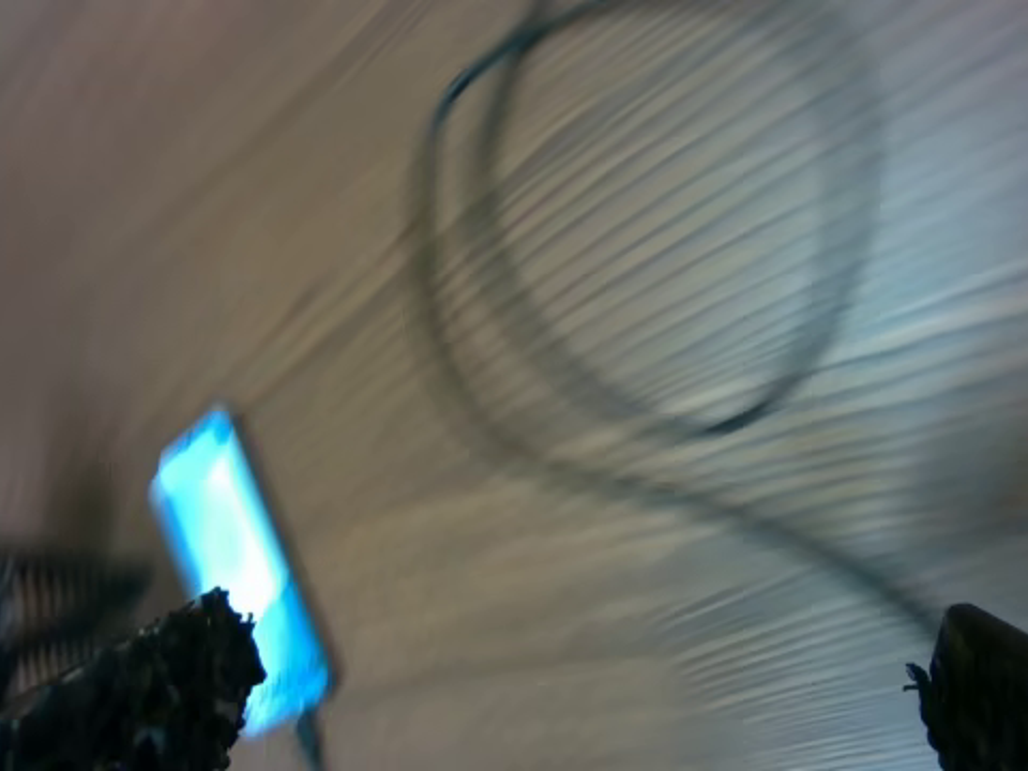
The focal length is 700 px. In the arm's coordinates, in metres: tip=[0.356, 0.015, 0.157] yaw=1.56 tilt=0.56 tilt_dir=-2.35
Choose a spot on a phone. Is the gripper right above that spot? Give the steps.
Phone: pixel (204, 491)
Where the gripper would land: (796, 459)
Error right in the image: about -0.315 m
Error up in the image: about -0.040 m
Image right, in the arm's axes = (cos(yaw), sin(yaw)) = (cos(1.56), sin(1.56)) = (0.011, 1.000)
Image up, in the arm's axes = (-sin(yaw), cos(yaw)) = (-1.000, 0.011)
Move = error right * image right + error up * image up = -0.315 * (0.011, 1.000) + (-0.040) * (-1.000, 0.011) = (0.037, -0.315) m
New position = tip + move = (0.356, 0.015) + (0.037, -0.315) = (0.393, -0.300) m
Length of the move = sqrt(0.037^2 + (-0.315)^2) = 0.317 m
Lined up (within 0.02 m)? 0.317 >= 0.02, so no
